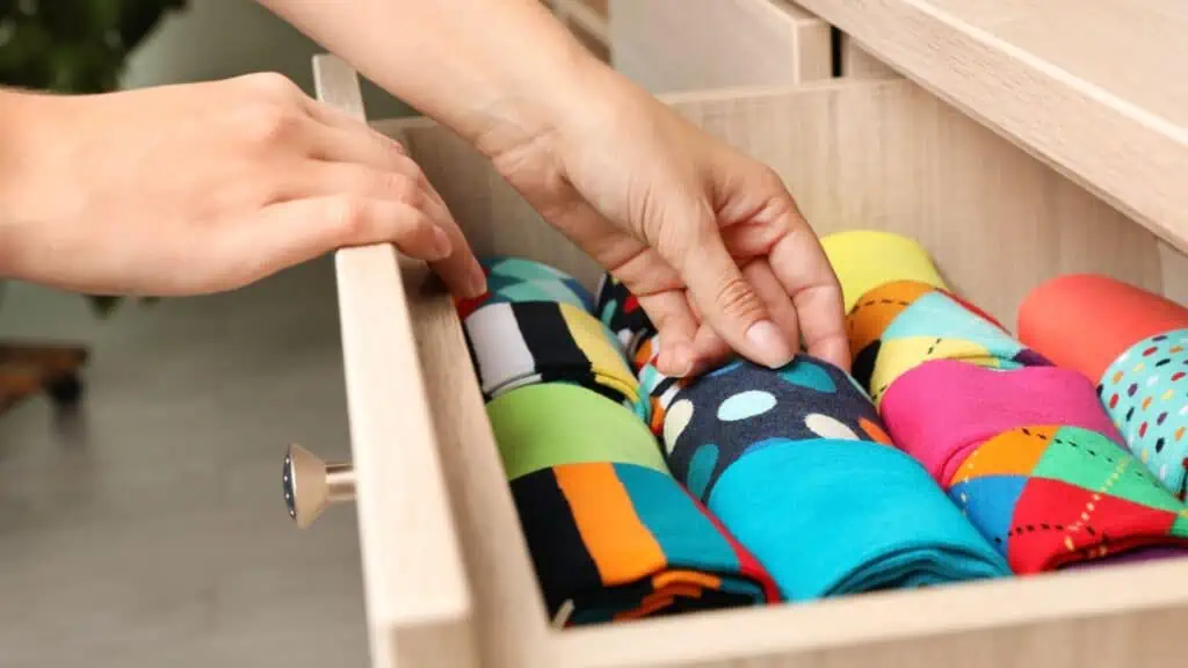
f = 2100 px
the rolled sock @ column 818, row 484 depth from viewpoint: 69 cm.
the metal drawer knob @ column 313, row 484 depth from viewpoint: 69 cm.
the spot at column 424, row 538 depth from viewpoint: 53 cm.
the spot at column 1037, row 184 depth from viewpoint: 94 cm.
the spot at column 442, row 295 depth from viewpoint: 79 cm.
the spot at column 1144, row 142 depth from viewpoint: 63 cm.
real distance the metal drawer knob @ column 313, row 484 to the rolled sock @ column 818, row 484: 17 cm.
